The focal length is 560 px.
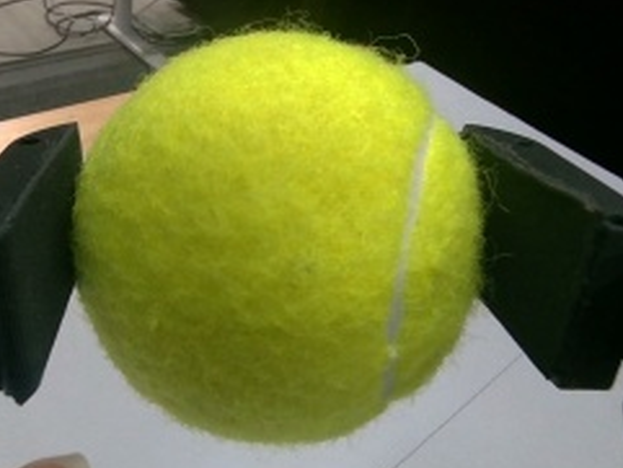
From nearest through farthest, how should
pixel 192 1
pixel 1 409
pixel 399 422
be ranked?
pixel 1 409 → pixel 399 422 → pixel 192 1

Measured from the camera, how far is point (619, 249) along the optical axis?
7.9cm

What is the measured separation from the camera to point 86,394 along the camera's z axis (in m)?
0.27

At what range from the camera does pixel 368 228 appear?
2.46 inches

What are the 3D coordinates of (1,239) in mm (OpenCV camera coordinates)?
(-39, 1, 66)

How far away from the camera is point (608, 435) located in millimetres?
347

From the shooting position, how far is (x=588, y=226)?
8.0 cm

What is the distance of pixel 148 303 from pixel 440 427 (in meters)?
0.28

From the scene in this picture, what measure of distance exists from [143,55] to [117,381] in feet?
6.04

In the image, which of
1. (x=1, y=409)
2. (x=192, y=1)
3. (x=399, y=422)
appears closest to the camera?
(x=1, y=409)

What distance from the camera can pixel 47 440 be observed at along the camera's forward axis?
0.824ft

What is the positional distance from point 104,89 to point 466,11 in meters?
1.12

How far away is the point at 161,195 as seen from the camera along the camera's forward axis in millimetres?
62

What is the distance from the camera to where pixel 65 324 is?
298 millimetres

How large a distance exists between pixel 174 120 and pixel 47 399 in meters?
0.25

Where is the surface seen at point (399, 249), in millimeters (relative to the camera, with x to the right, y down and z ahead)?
(9, 2, 64)

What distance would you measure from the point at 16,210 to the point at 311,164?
1.59 inches

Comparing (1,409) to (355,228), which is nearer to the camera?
(355,228)

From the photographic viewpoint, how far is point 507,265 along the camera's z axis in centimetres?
9.6

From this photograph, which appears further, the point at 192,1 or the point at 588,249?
the point at 192,1

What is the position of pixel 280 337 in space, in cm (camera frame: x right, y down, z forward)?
(-0.4, 1.1, 6.3)

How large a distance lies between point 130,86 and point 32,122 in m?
1.43
